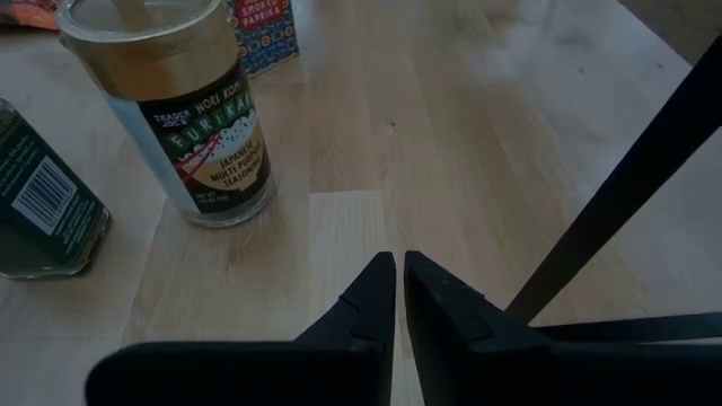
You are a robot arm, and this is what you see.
Query: Give me the range from the camera to the spot at pixel x=402, y=309.
(A) 16 inches (B) 7 inches
Result: B
Query: Is the spot at pixel x=618, y=272 more than 3 inches from where the picture was taken?
(A) Yes (B) No
Result: A
Query: Could you estimate how far the spot at pixel x=484, y=16 is from the camera?
(A) 15 inches (B) 66 inches (C) 141 inches (D) 31 inches
Result: A
